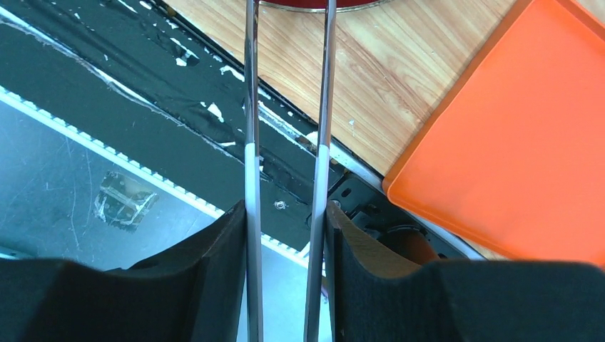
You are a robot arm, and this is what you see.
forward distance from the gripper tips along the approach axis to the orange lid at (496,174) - 109 mm
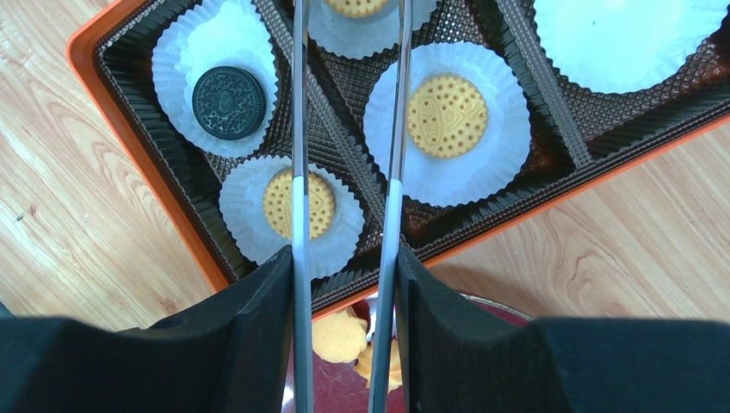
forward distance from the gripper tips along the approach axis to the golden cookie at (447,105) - 104 mm
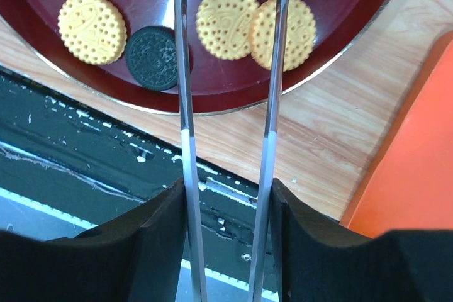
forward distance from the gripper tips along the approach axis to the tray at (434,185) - 52 mm
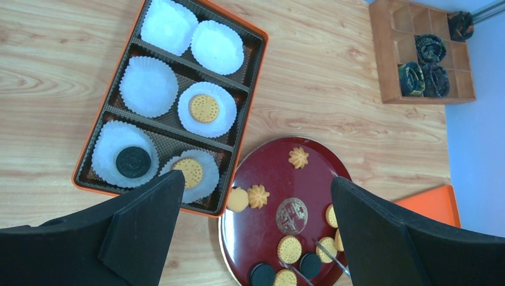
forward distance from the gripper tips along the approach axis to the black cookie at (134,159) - 137 mm
